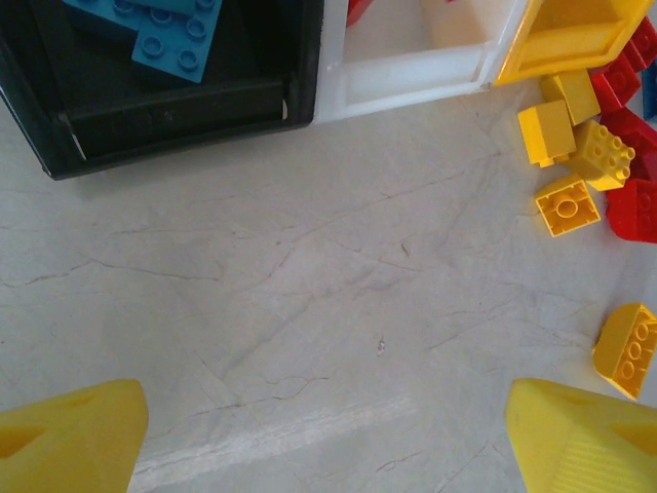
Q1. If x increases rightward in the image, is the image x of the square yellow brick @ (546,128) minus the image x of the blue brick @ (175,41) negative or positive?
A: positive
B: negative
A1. A

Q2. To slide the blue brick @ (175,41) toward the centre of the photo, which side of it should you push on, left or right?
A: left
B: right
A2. A

